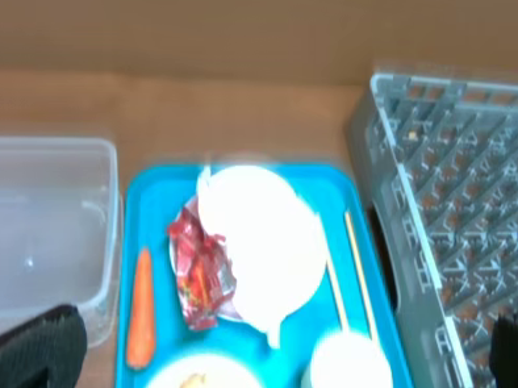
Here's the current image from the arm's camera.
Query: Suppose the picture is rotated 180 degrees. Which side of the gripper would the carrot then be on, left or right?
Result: Right
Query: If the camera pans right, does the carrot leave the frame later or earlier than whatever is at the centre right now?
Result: Earlier
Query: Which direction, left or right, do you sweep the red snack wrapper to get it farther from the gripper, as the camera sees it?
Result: Left
